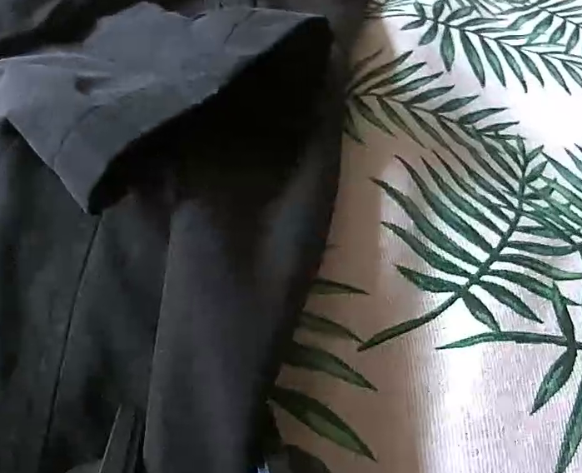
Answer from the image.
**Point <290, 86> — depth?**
17.3 centimeters

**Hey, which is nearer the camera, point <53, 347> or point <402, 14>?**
point <53, 347>

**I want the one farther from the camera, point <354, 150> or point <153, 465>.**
point <354, 150>

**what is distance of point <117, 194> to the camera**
14.9 centimeters

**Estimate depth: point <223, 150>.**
15.6 centimeters

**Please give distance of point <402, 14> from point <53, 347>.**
24.8 centimeters

